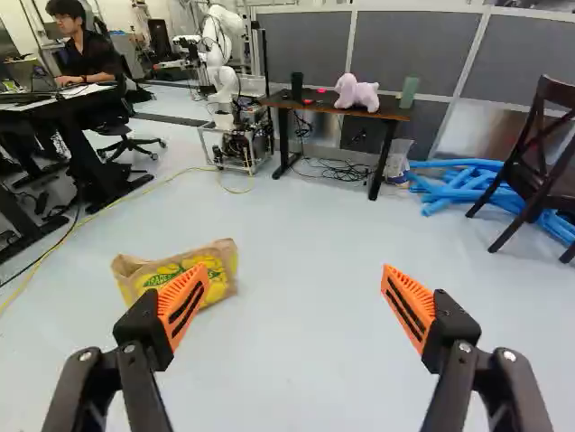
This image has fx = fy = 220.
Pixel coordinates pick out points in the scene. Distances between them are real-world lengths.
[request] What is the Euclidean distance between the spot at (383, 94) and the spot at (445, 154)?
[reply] 0.74 m
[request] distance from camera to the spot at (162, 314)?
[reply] 0.12 m
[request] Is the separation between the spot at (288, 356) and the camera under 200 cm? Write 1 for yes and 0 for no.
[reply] 1
